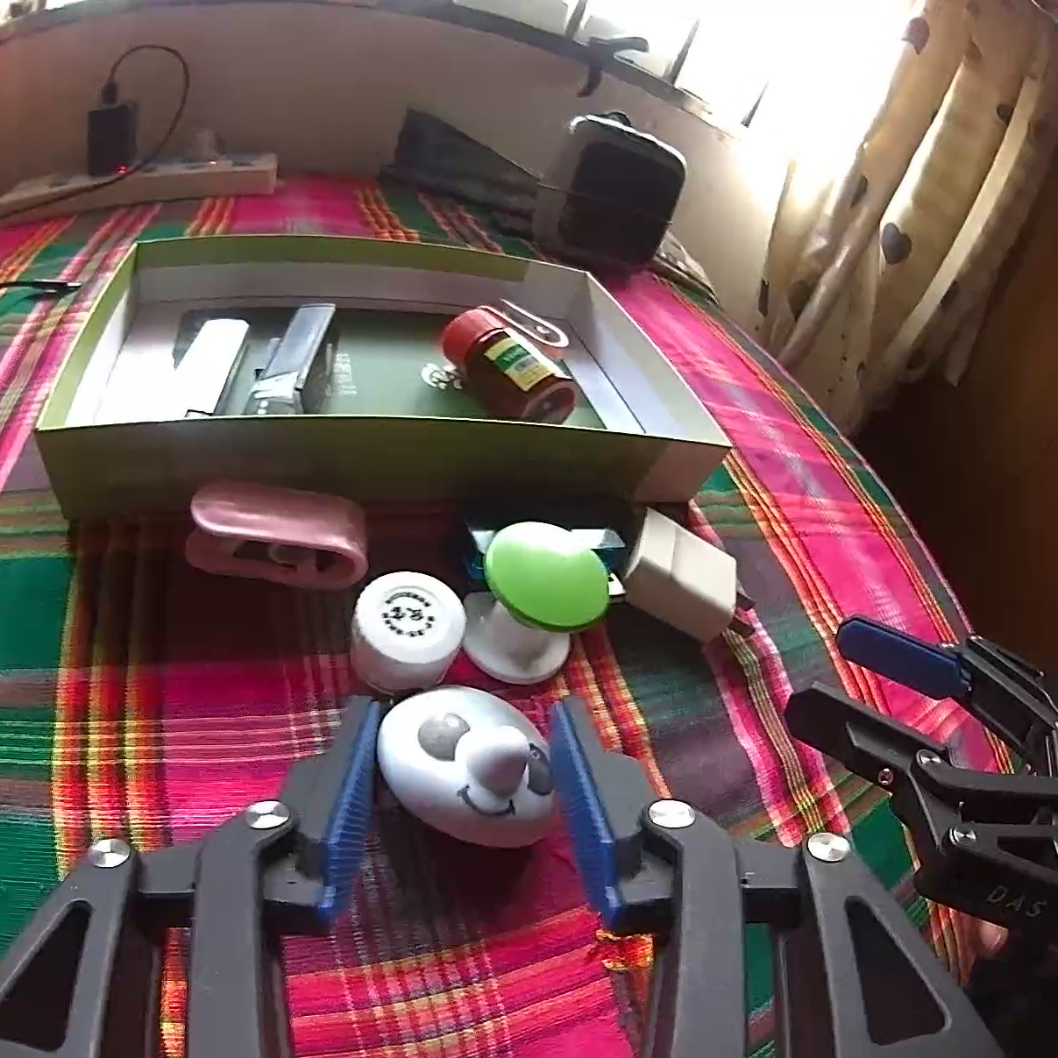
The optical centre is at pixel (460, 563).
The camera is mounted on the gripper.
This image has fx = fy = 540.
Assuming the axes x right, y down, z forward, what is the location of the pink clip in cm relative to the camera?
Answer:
(-4.5, -1.0, 12.7)
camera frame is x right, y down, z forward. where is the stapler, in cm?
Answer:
(-5.5, -6.7, 15.8)
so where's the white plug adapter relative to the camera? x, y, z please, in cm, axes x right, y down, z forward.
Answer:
(7.0, 0.3, 16.0)
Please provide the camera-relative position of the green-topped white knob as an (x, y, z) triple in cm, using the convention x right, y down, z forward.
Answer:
(1.8, 0.5, 12.7)
